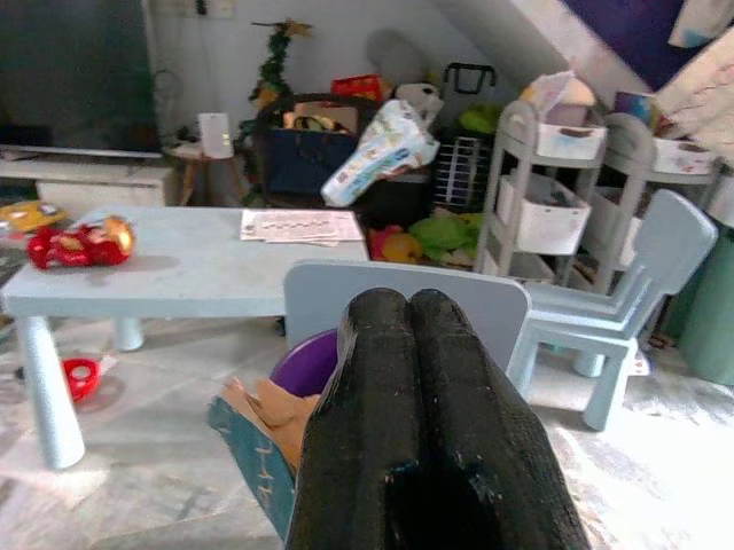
[INFO] larger camera distance the bin at (305, 354) or the spot at pixel (166, 257): The spot at pixel (166, 257).
[INFO] the spot at pixel (287, 362) z-depth: 55 cm.
[INFO] nearer to lens (the spot at pixel (111, 252) / the spot at pixel (241, 246)): The spot at pixel (111, 252).
